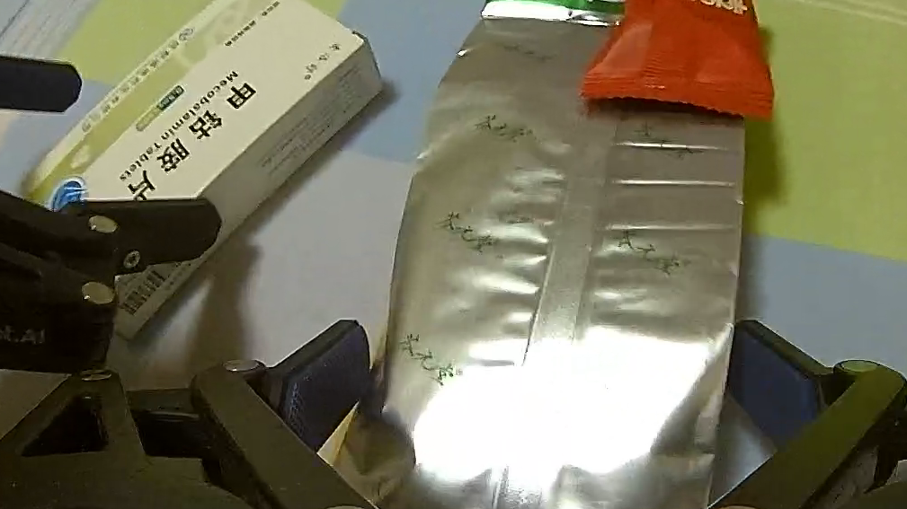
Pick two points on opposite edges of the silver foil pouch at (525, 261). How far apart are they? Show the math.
True span ≈ 6.8 cm
Edge pixels: (397, 243), (736, 292)
Span in the image = √((736 - 397)² + (292 - 243)²) = 343 px
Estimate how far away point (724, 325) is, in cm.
11.8
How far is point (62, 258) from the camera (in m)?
0.119
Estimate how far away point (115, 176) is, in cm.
17.5
